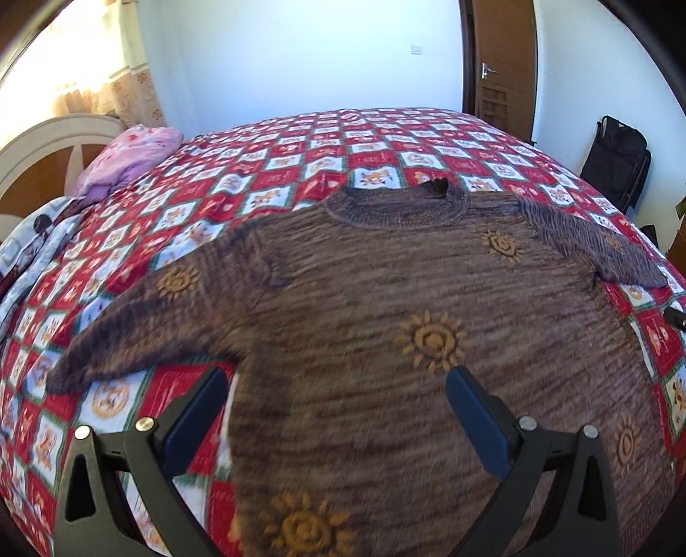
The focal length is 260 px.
Input: Of the two, the surface at (286,300) and the surface at (523,208), which is closest to the camera?
Output: The surface at (286,300).
Input: How far from the surface at (523,208) is the surface at (315,325)?
Output: 32.9 cm.
Input: Which is closer to where the photo was taken from, the surface at (398,306) or the surface at (251,464)?
Output: The surface at (251,464).
Input: How much distance separates the camera from the surface at (315,325)?
Output: 20.6 cm.
Input: Estimate the distance that separates the surface at (286,300) and the surface at (311,423).
Output: 11.1 cm.
Input: How far off is the surface at (311,423) from whoever took this picture?
Output: 15.4 cm.
